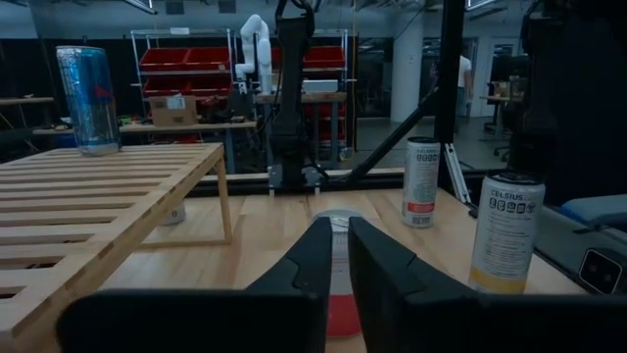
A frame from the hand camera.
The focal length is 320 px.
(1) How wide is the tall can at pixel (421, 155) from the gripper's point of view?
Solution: ~5.4cm.
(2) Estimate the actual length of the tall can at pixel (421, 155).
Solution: ~16.1cm.
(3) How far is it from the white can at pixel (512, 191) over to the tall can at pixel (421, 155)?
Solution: ~22.5cm.
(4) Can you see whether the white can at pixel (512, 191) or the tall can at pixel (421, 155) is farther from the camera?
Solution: The tall can.
